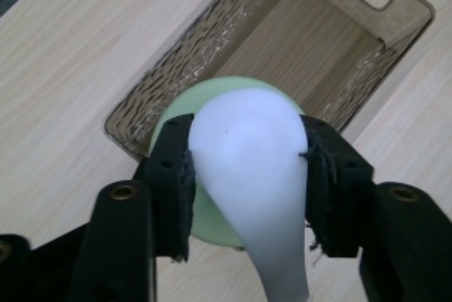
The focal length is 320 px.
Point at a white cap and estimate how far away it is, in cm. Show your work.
Pixel: (250, 162)
Edges: (209, 196), (306, 195)
Span in pixels = sqrt((306 - 209)^2 + (196 - 195)^2) = 97 px
Actual span ≈ 2.8 cm
Distance = focal length * actual span / span in pixels = 320 * 2.8 / 97 = 9.2 cm
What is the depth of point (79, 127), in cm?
34.0
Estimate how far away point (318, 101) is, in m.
0.341
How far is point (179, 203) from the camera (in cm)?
7.7
